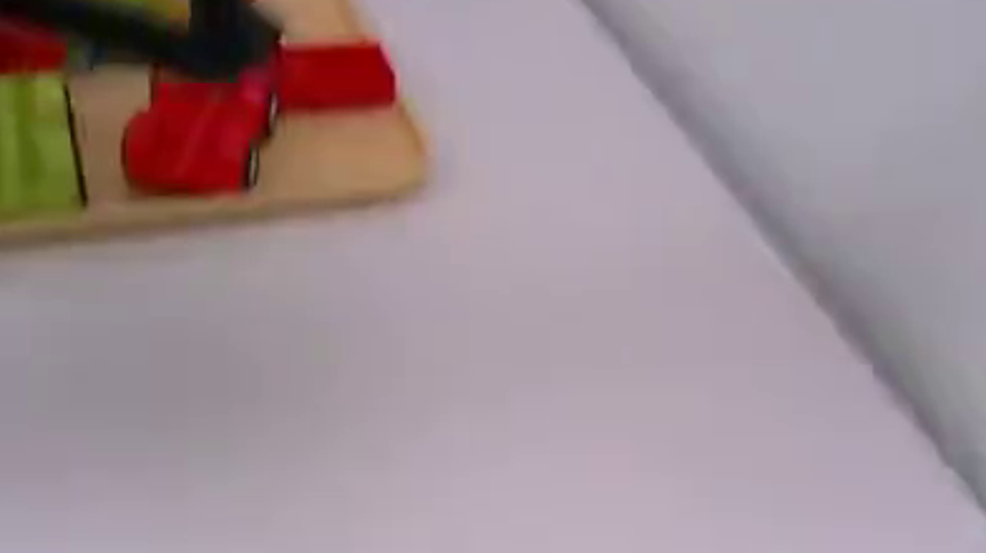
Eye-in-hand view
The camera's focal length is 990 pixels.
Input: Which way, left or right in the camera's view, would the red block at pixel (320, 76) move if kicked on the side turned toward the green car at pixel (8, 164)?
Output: right
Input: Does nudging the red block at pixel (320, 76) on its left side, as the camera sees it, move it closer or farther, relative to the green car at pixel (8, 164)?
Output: farther
